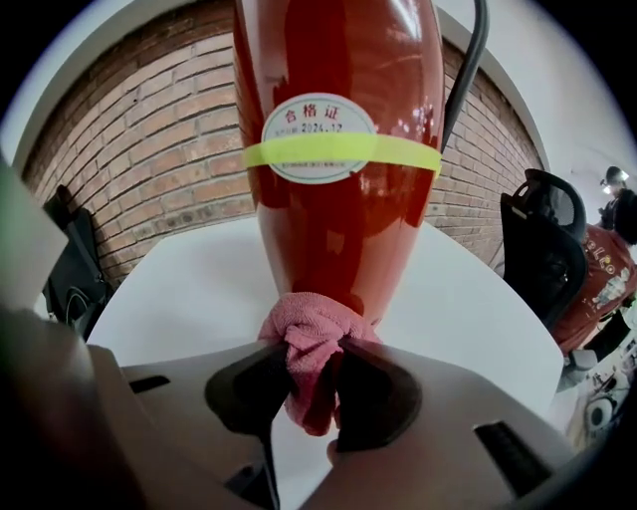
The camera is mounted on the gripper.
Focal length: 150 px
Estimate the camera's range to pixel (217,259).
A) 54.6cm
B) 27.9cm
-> B) 27.9cm
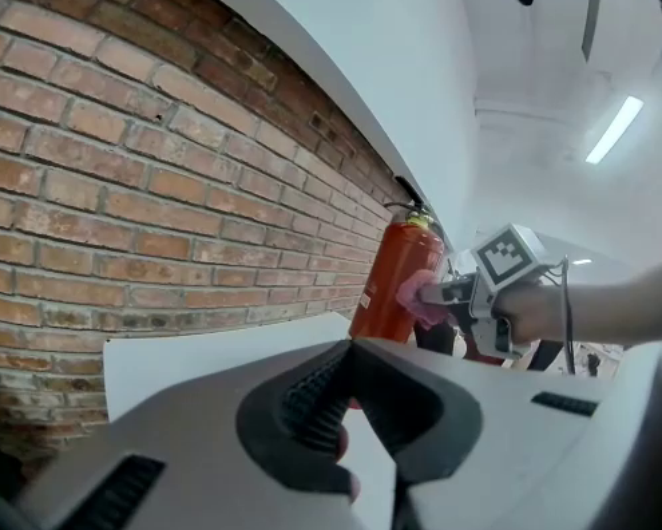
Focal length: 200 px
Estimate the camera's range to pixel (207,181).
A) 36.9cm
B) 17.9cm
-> A) 36.9cm
